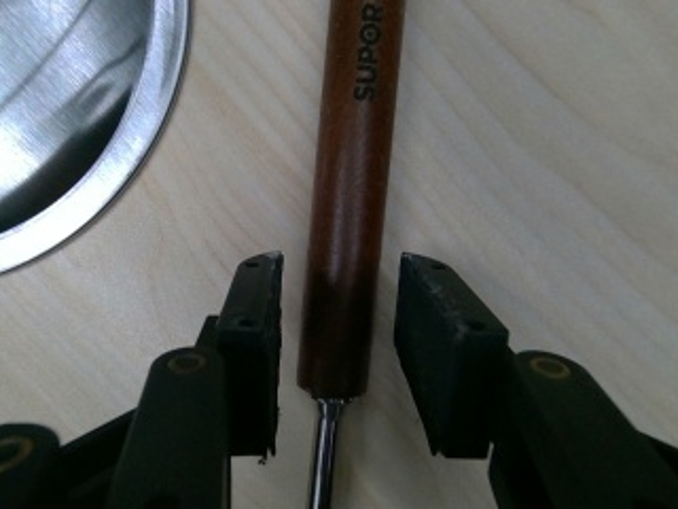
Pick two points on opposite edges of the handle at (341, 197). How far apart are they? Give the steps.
Physical size ≈ 1.4 cm
Edge pixels: (314, 195), (384, 201)
Size in pixels = √((384 - 314)² + (201 - 195)²) = 70 px
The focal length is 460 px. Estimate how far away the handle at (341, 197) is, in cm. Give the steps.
Distance from the camera = focal length × physical size / size in pixels = 460 × 1.4 / 70 = 9.2 cm
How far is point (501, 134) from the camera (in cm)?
12.0
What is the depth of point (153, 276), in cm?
12.3
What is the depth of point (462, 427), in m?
0.07
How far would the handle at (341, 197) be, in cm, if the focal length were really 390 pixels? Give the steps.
Distance from the camera = focal length × physical size / size in pixels = 390 × 1.4 / 70 = 7.8 cm
